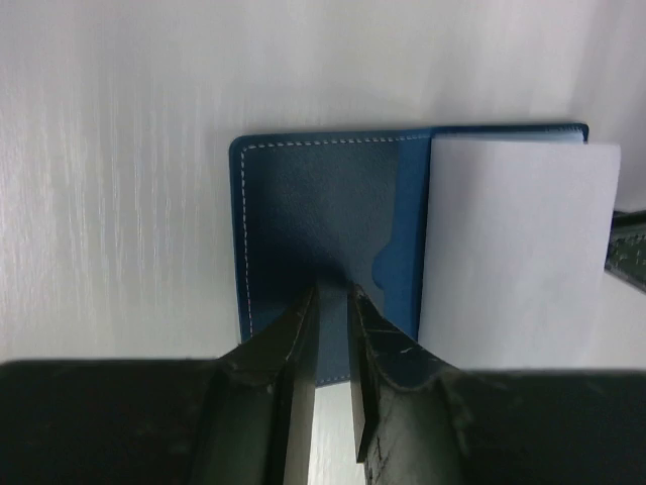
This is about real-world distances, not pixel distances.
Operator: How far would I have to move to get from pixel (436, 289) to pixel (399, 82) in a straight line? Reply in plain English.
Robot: Somewhere around 82 mm.
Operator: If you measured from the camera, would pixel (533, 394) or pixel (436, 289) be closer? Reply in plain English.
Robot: Pixel (533, 394).
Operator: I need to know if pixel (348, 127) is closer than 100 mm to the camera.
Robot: No
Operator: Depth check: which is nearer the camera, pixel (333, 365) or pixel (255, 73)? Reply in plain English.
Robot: Pixel (255, 73), it seems.
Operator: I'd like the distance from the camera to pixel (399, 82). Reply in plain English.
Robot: It's roughly 144 mm from the lens.
